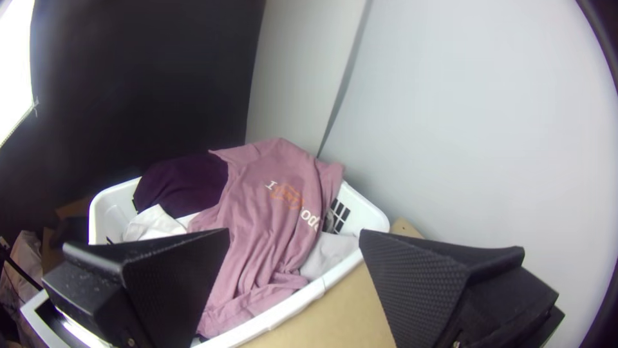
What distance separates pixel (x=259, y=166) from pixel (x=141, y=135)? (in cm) approximately 67.9 cm
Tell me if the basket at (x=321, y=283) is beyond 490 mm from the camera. no
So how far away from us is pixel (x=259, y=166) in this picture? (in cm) approximately 57.3 cm
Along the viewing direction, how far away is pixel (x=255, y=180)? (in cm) approximately 54.2 cm
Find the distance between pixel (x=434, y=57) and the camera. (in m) approximately 0.407 m
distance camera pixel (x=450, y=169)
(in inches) approximately 18.0 in
